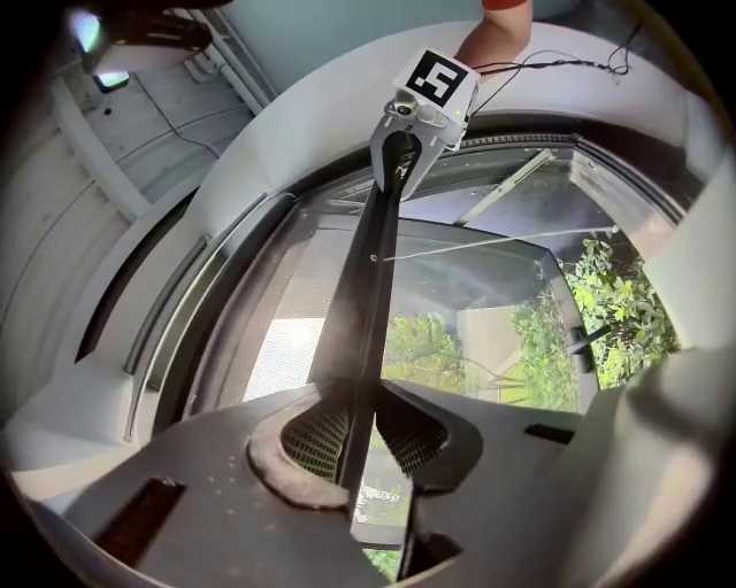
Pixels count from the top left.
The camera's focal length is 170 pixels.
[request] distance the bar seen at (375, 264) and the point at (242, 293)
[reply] Roughly 28.7 centimeters in a straight line.
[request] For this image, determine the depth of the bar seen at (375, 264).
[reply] The bar seen at (375, 264) sits about 14.3 centimeters away.
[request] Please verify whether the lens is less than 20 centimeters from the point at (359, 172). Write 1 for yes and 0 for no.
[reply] 0
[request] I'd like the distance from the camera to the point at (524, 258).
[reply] Roughly 41.4 centimeters from the viewpoint.
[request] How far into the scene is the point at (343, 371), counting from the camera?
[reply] Depth: 10.7 centimeters.
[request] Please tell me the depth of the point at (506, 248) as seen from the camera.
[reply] Somewhere near 42.2 centimeters.
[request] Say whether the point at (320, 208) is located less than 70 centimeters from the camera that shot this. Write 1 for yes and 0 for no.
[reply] 1
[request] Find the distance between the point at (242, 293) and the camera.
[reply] Close to 29.1 centimeters.
